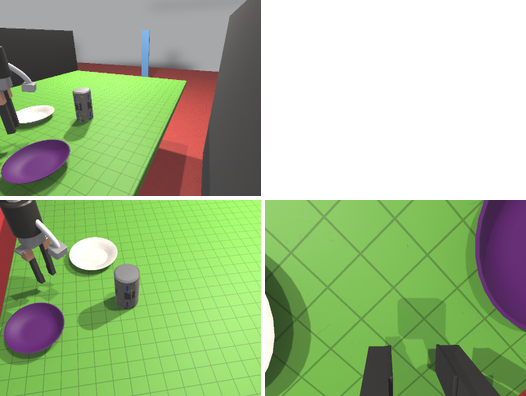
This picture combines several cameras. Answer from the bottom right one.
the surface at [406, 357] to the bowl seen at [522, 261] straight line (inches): 5.2
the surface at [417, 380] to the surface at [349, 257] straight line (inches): 5.2
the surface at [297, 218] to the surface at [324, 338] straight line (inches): 4.0
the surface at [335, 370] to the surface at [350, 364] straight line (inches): 0.6
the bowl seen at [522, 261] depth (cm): 16.2
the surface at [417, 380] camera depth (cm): 18.1
